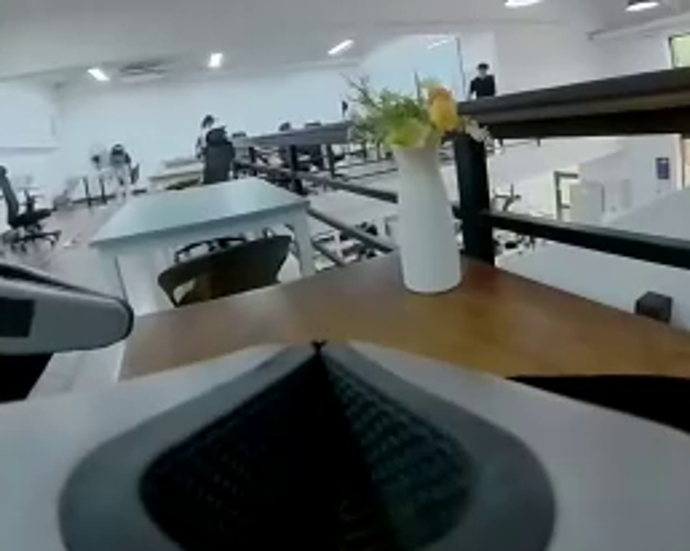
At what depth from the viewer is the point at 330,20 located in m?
4.20

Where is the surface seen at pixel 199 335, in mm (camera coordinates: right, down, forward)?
(-226, 101, 637)

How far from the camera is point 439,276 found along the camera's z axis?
646mm

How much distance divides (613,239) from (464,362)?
12.18 inches

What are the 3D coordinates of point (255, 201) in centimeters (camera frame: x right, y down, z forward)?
(-38.1, -30.2, 168.5)

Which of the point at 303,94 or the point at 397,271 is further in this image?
the point at 303,94

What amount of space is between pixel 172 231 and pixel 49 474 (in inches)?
60.45

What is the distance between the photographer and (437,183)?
1.983 ft

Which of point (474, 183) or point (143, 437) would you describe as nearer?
point (143, 437)

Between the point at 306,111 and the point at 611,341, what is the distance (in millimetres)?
5165

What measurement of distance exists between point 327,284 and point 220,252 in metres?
0.83

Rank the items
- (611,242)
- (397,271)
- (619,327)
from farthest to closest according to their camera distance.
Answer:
(397,271) → (611,242) → (619,327)

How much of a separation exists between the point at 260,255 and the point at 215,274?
0.19 m

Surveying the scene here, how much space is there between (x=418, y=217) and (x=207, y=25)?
183.35 inches

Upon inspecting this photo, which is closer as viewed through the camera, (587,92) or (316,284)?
(587,92)

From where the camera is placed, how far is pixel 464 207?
2.777ft

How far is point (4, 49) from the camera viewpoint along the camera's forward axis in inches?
131.96

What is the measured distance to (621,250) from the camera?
55.2cm

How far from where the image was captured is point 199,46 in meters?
4.01

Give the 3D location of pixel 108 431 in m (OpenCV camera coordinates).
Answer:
(-0.043, 0.032, 0.071)

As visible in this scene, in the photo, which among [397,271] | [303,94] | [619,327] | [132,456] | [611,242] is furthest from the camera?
[303,94]

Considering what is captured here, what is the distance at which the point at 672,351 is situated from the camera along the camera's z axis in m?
0.39

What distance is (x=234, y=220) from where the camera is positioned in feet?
4.96
